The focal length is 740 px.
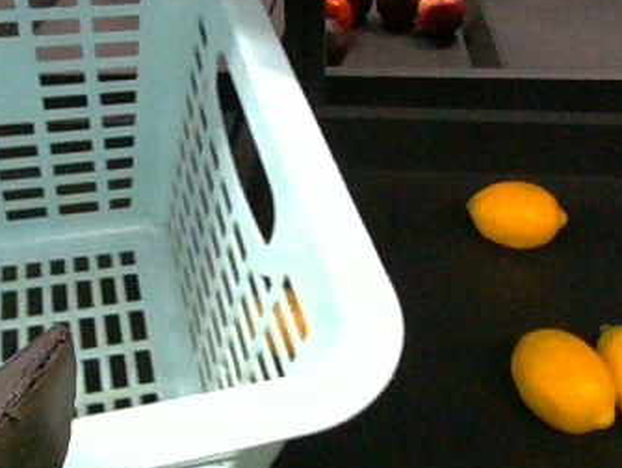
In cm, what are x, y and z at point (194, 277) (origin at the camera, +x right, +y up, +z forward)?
(-6.0, -2.2, 38.2)

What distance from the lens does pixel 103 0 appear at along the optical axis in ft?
1.270

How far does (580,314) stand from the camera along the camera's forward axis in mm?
634

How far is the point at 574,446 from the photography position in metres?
0.520

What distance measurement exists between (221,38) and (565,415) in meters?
0.357

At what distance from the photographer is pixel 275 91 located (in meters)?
0.277

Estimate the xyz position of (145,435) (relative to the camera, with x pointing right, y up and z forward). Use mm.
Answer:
(-38, -46, 171)

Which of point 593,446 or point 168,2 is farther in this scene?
point 593,446

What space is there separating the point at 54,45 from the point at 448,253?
41.2 centimetres

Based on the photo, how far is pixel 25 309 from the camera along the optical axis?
412 mm

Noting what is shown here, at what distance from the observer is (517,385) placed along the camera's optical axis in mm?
546

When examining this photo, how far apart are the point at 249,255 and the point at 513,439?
0.312 metres

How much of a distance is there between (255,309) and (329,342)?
96mm

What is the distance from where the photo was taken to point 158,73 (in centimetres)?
39.0

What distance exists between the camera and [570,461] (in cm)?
51.0

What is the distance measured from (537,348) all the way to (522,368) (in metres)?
0.019

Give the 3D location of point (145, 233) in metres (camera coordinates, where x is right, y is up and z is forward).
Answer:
(-0.101, 0.001, 0.454)

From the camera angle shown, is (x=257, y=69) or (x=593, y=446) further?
(x=593, y=446)

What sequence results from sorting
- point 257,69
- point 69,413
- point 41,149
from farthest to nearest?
point 41,149
point 257,69
point 69,413

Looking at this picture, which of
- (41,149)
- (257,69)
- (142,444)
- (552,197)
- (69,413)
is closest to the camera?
(69,413)

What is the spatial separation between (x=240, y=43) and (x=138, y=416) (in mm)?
170

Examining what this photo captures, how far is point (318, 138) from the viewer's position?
0.260 m

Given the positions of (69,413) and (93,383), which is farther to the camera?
(93,383)
